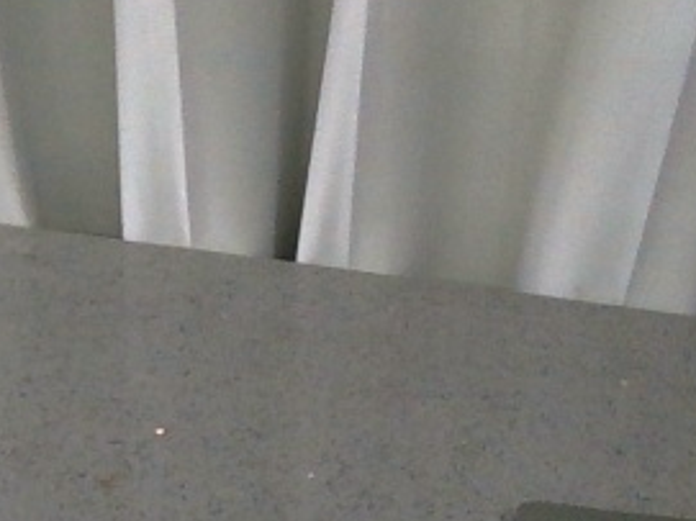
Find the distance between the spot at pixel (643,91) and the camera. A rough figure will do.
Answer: 25 in
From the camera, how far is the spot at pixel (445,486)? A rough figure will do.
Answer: 21 in
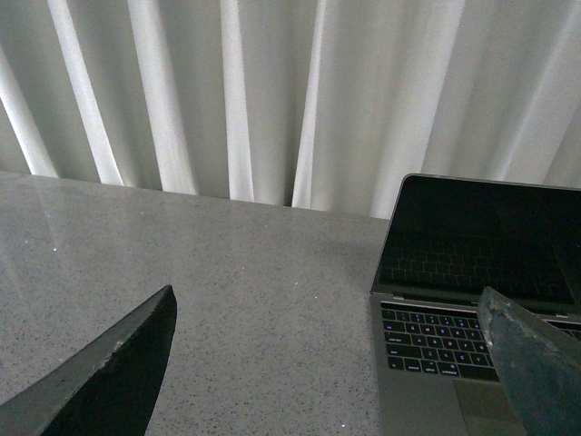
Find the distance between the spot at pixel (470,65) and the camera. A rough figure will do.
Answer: 21 in
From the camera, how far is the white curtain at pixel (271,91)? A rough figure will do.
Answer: 24 in
